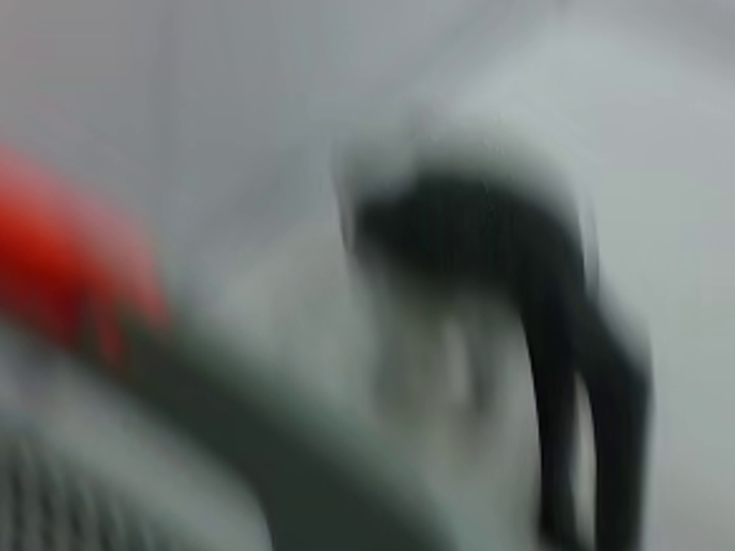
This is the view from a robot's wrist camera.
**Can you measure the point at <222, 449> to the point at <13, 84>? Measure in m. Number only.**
0.216

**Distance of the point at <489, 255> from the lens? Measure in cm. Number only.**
51.1

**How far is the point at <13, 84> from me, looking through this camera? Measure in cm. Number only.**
52.1

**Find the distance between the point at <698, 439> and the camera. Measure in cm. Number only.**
64.5

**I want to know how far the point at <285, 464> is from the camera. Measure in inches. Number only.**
13.5

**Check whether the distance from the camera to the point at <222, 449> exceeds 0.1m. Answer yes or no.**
Yes

